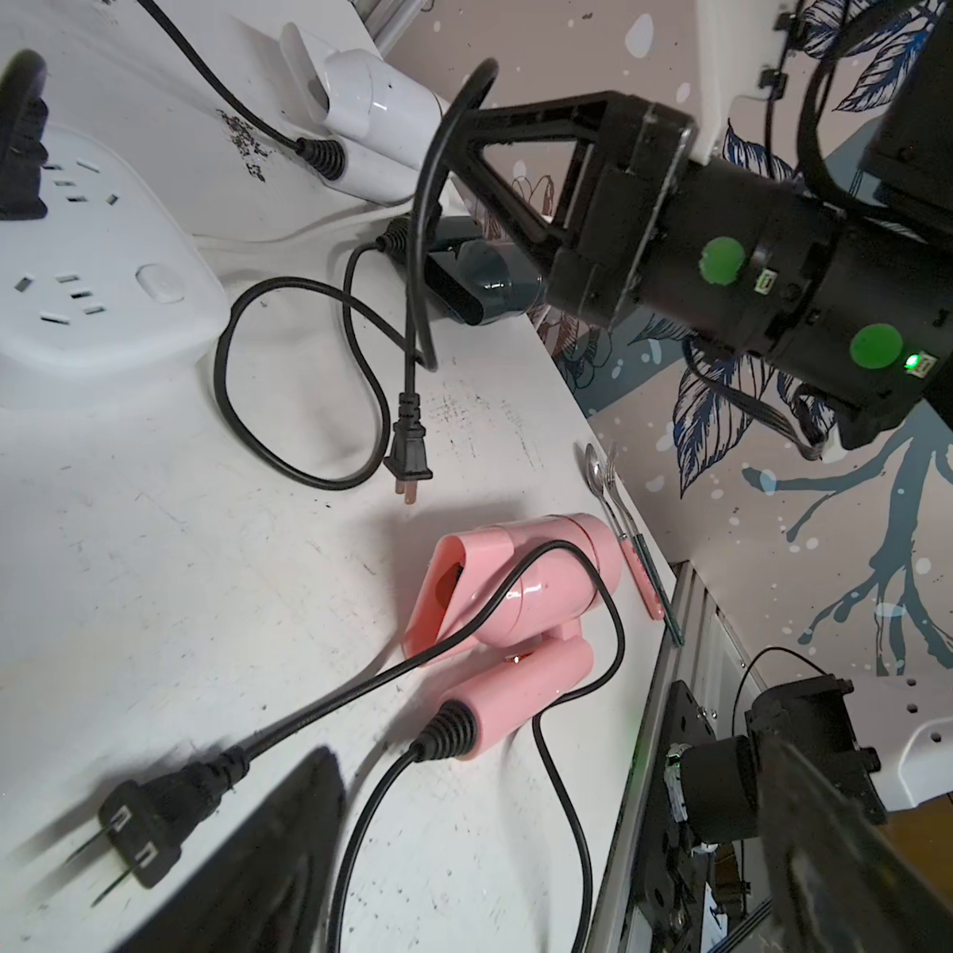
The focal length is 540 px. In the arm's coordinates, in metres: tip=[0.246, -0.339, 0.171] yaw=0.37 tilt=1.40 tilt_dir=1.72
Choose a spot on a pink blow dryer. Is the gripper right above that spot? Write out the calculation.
Pink blow dryer: at (531, 626)
Where the gripper would land: (141, 903)
Error right in the image: about 0.123 m
Error up in the image: about 0.128 m
Image right, in the arm's axes = (cos(yaw), sin(yaw)) = (cos(0.37), sin(0.37)) = (0.932, 0.362)
Image up, in the arm's axes = (-sin(yaw), cos(yaw)) = (-0.362, 0.932)
Move = error right * image right + error up * image up = 0.123 * (0.932, 0.362) + 0.128 * (-0.362, 0.932) = (0.068, 0.164) m
New position = tip + move = (0.246, -0.339) + (0.068, 0.164) = (0.314, -0.175) m
Distance to move = sqrt(0.068^2 + 0.164^2) = 0.178 m
Lined up (within 0.02 m)? 0.178 >= 0.02, so no
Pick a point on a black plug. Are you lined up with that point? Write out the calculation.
Black plug: at (150, 816)
Where the gripper would land: (141, 903)
Error right in the image: about -0.016 m
Error up in the image: about 0.015 m
Image right, in the arm's axes = (cos(yaw), sin(yaw)) = (cos(0.37), sin(0.37)) = (0.932, 0.362)
Image up, in the arm's axes = (-sin(yaw), cos(yaw)) = (-0.362, 0.932)
Move = error right * image right + error up * image up = -0.016 * (0.932, 0.362) + 0.015 * (-0.362, 0.932) = (-0.020, 0.008) m
New position = tip + move = (0.246, -0.339) + (-0.020, 0.008) = (0.226, -0.331) m
Distance to move = sqrt((-0.020)^2 + 0.008^2) = 0.022 m
Lined up (within 0.02 m)? 0.022 >= 0.02, so no
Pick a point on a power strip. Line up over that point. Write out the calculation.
Power strip: at (92, 302)
Where the gripper would land: (141, 903)
Error right in the image: about -0.113 m
Error up in the image: about 0.147 m
Image right, in the arm's axes = (cos(yaw), sin(yaw)) = (cos(0.37), sin(0.37)) = (0.932, 0.362)
Image up, in the arm's axes = (-sin(yaw), cos(yaw)) = (-0.362, 0.932)
Move = error right * image right + error up * image up = -0.113 * (0.932, 0.362) + 0.147 * (-0.362, 0.932) = (-0.159, 0.096) m
New position = tip + move = (0.246, -0.339) + (-0.159, 0.096) = (0.087, -0.243) m
Distance to move = sqrt((-0.159)^2 + 0.096^2) = 0.186 m
Already lined up (within 0.02 m)? 0.186 >= 0.02, so no
